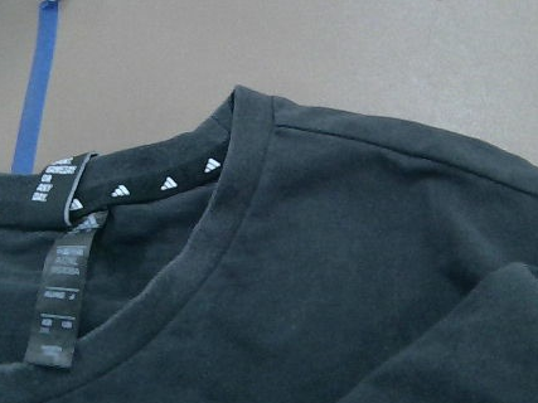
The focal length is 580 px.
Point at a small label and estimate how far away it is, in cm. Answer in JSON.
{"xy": [54, 328], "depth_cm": 20.6}
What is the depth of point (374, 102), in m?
0.243
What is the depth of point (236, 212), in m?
0.219
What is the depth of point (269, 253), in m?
0.213
